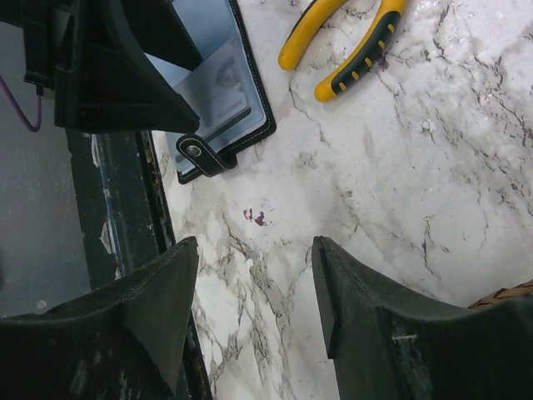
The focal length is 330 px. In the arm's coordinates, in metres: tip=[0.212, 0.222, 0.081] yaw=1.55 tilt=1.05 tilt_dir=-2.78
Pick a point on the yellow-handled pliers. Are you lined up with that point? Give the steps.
Yellow-handled pliers: at (365, 54)
Where the gripper would land if it went straight down: (321, 238)
Error right in the picture: about 0.038 m
Error up in the picture: about 0.102 m
Picture right, in the arm's axes = (cos(yaw), sin(yaw)) = (cos(1.55), sin(1.55)) = (0.021, 1.000)
Picture up, in the arm's axes = (-sin(yaw), cos(yaw)) = (-1.000, 0.021)
Move = error right * picture right + error up * picture up = 0.038 * (0.021, 1.000) + 0.102 * (-1.000, 0.021) = (-0.101, 0.040) m
New position = tip + move = (0.212, 0.222) + (-0.101, 0.040) = (0.111, 0.262) m
Length of the move = sqrt((-0.101)^2 + 0.040^2) = 0.109 m
Lined up (within 0.02 m)? 0.109 >= 0.02, so no
